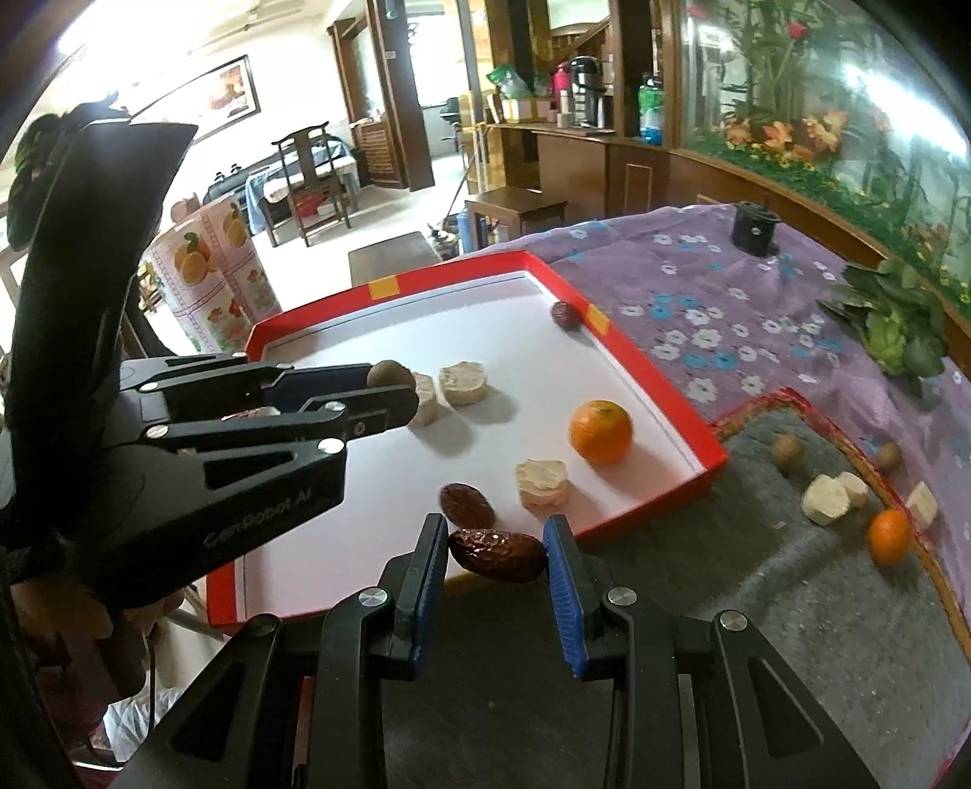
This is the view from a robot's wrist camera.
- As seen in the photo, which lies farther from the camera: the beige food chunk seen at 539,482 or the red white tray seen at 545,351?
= red white tray
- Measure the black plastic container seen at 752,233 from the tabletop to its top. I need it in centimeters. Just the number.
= 6
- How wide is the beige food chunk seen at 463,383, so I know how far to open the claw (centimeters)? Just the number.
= 3
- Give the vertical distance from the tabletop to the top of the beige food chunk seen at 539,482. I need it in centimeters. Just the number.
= 2
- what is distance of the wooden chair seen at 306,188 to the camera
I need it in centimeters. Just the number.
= 219
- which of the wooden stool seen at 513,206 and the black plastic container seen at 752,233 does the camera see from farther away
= wooden stool
